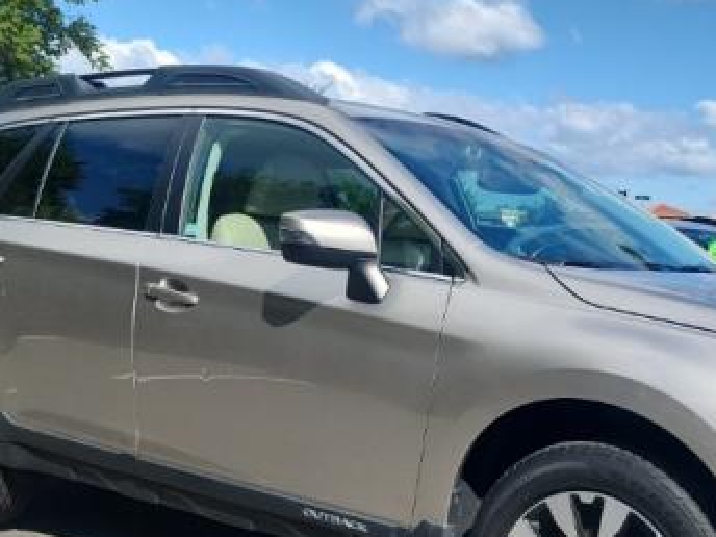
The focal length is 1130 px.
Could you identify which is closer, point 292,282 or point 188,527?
point 292,282

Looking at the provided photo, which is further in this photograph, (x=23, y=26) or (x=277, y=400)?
(x=23, y=26)

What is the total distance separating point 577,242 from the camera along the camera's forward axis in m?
3.60

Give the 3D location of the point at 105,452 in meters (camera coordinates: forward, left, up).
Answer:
(4.11, 0.89, -0.66)

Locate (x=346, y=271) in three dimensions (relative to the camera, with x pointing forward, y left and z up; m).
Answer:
(3.44, 0.03, -0.01)

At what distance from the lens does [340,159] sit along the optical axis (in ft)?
12.1

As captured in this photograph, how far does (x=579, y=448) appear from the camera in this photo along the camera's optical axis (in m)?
2.89

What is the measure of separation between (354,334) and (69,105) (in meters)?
1.95

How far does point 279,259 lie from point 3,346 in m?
1.45

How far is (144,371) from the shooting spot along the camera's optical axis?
395cm

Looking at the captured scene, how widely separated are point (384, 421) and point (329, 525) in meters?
0.40

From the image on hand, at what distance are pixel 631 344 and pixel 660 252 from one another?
111cm

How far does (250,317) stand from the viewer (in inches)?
143

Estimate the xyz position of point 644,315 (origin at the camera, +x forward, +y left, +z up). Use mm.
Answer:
(2918, -753, -120)

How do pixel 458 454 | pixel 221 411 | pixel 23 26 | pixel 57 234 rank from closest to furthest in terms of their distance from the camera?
1. pixel 458 454
2. pixel 221 411
3. pixel 57 234
4. pixel 23 26

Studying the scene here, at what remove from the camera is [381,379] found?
129 inches

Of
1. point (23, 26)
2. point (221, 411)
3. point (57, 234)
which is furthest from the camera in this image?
point (23, 26)

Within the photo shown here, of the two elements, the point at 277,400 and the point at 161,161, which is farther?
the point at 161,161

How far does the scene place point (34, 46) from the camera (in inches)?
1909

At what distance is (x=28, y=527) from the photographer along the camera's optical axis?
5.01m

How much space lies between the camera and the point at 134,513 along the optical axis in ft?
17.6

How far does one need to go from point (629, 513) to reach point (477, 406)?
1.72ft

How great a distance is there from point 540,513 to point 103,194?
2203mm
